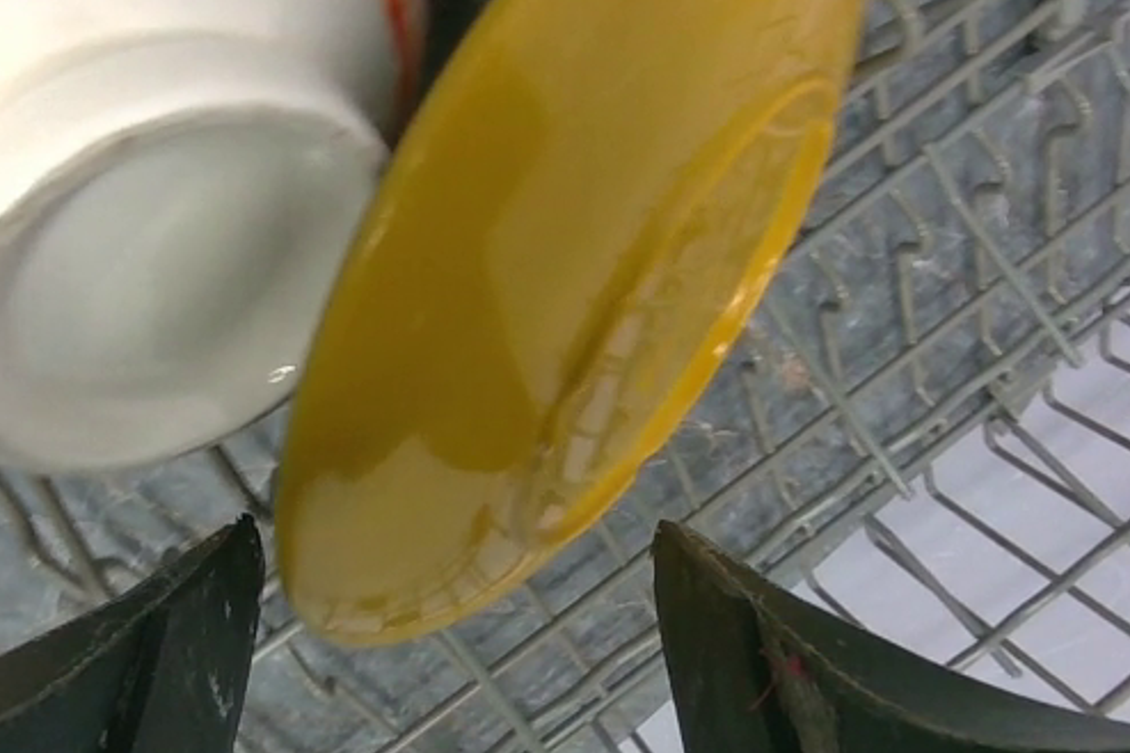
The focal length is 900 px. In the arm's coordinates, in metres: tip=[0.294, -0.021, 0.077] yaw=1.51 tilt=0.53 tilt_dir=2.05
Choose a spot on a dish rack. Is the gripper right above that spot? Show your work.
Dish rack: at (1012, 177)
Going straight down, the gripper lands at: (456, 545)
Offset right in the picture: about 0.213 m
Offset up in the picture: about 0.012 m
Picture right, in the arm's axes = (cos(yaw), sin(yaw)) = (cos(1.51), sin(1.51)) = (0.061, 0.998)
Picture up, in the arm's axes = (-sin(yaw), cos(yaw)) = (-0.998, 0.061)
Move = offset right * picture right + offset up * picture up = 0.213 * (0.061, 0.998) + 0.012 * (-0.998, 0.061) = (0.001, 0.213) m
Target = tip + move = (0.294, -0.021) + (0.001, 0.213) = (0.295, 0.192) m
Distance to move = sqrt(0.001^2 + 0.213^2) = 0.213 m
Lined up (within 0.02 m)? 0.213 >= 0.02, so no
